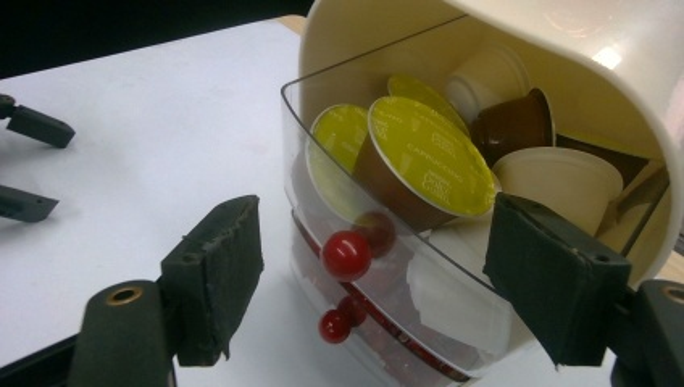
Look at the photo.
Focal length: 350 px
The distance from the camera to the surface at [89, 42] is 47.5 centimetres.
Of the surface at [358, 31] and the surface at [139, 141], the camera is closer to the surface at [358, 31].
From where the picture was taken, the surface at [233, 41] is about 47.3 centimetres away.
The distance from the camera to the surface at [499, 370] is 23.6 centimetres.
Relative to the camera, the surface at [352, 257] sits at a depth of 13.4 centimetres.
The scene depth at the surface at [179, 99] is 37.7 centimetres.
The distance of the surface at [139, 141] from the surface at [89, 42] is about 26.3 centimetres.
